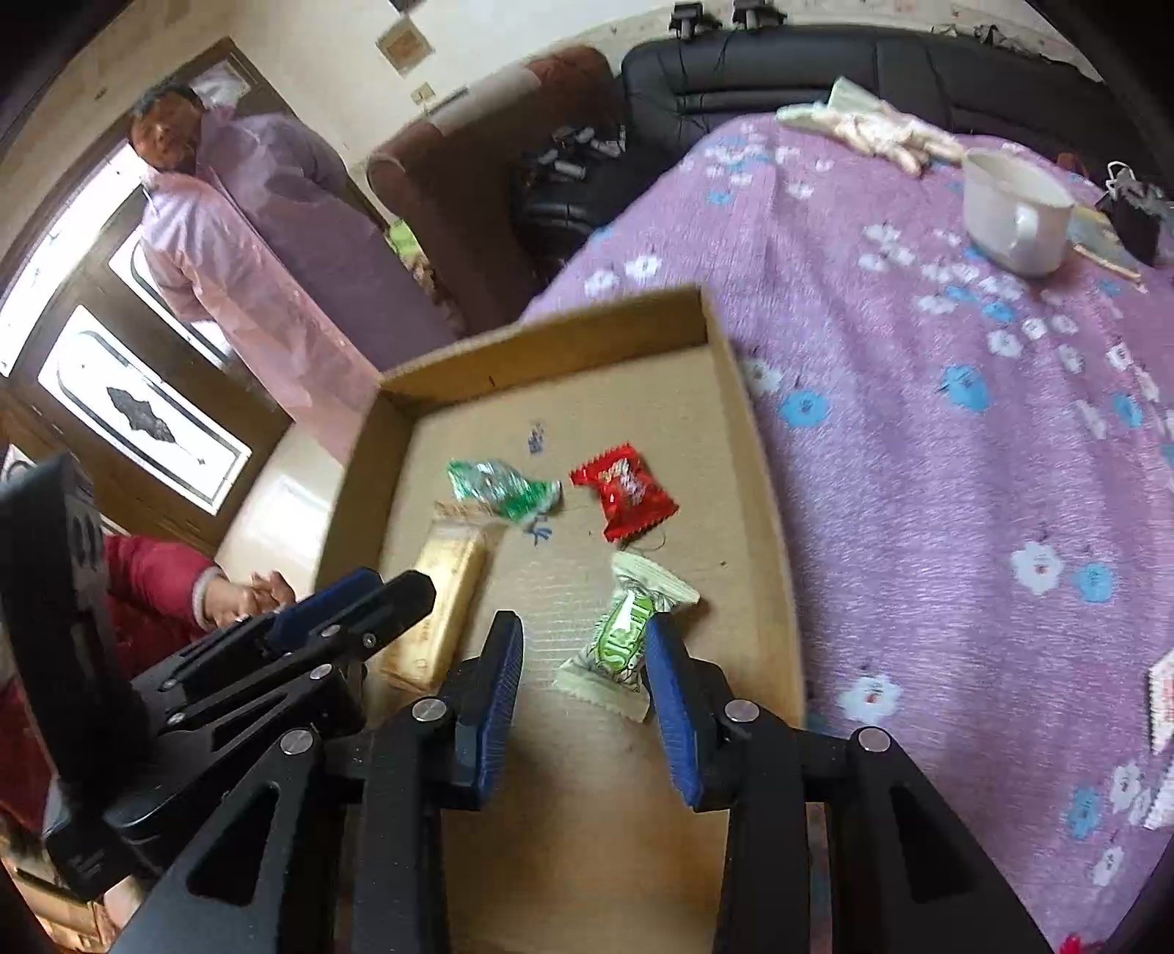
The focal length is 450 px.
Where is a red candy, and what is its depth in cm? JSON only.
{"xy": [624, 489], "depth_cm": 17.9}
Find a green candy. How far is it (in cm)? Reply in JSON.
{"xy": [501, 489], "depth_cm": 20.1}
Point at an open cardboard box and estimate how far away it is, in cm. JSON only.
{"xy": [754, 455], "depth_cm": 14.7}
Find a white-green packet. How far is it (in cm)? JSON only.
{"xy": [624, 633], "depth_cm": 14.5}
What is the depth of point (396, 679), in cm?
18.4
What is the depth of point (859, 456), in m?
0.160
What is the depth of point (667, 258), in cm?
26.8
